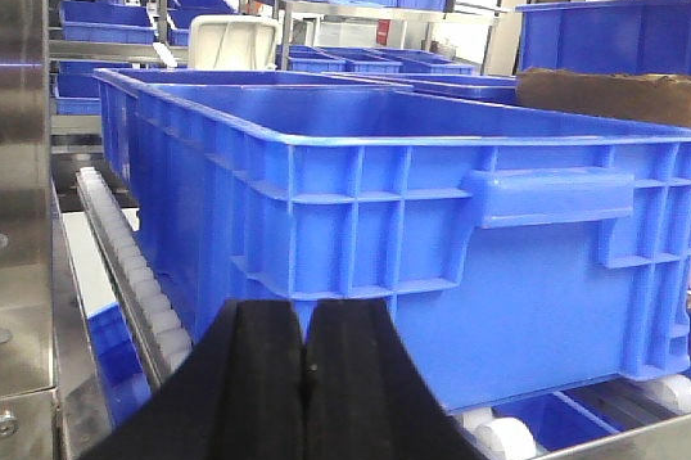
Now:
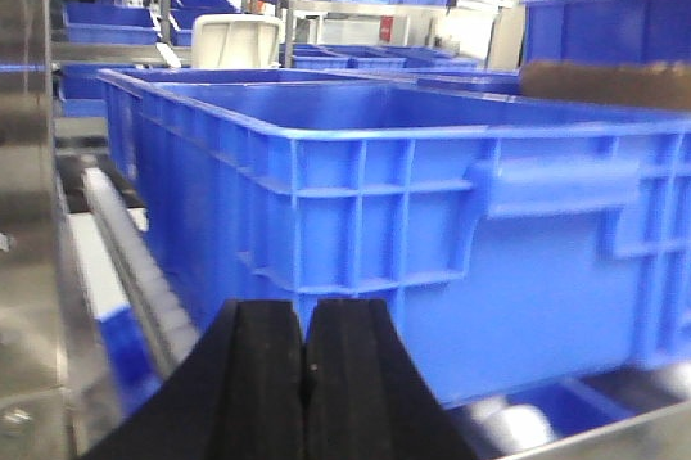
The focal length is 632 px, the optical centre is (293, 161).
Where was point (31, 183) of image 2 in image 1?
[25, 181]
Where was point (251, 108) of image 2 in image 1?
[247, 111]
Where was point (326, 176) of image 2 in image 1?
[323, 182]
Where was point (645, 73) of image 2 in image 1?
[641, 81]
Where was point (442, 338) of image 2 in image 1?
[435, 345]
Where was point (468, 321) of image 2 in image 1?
[460, 329]
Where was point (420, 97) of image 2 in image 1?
[417, 102]
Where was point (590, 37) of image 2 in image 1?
[586, 46]
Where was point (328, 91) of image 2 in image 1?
[324, 95]
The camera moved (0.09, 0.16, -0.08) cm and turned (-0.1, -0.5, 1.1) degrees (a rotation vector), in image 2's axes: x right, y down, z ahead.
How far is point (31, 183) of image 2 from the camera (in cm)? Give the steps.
Same point in image 1: (25, 181)
Lens distortion: small
With the camera's turn undone = (25, 181) rotated by (0.1, 0.5, -1.1) degrees = (32, 185)
Disparity in y = 185 - 183 = 2 px, too small to triangulate
Depth ~ 28.6 cm
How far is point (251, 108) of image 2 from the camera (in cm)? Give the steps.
Same point in image 1: (247, 111)
Lens distortion: small
With the camera's turn undone = (247, 111) rotated by (0.1, 0.5, -1.1) degrees = (252, 111)
Disparity in y = 111 - 108 = 3 px, too small to triangulate
Depth ~ 72.3 cm
